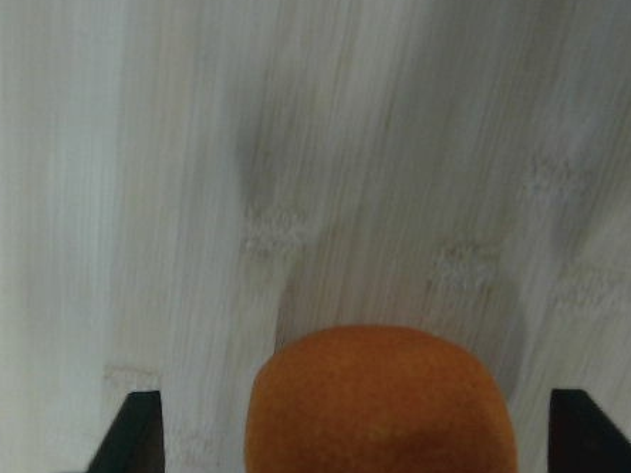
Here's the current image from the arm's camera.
fingertips → the orange @ (375, 419):
14 mm
